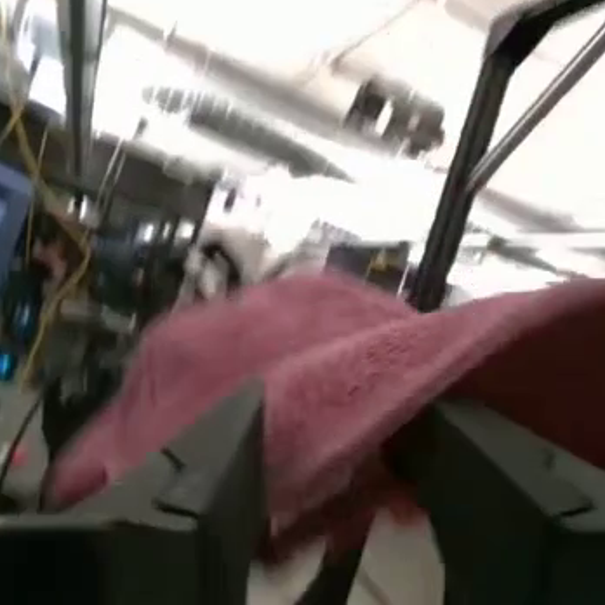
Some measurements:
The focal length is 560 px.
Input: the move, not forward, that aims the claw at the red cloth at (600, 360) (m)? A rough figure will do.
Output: 0.04 m to the right / 0.01 m up
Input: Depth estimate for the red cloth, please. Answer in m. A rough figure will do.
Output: 0.09 m
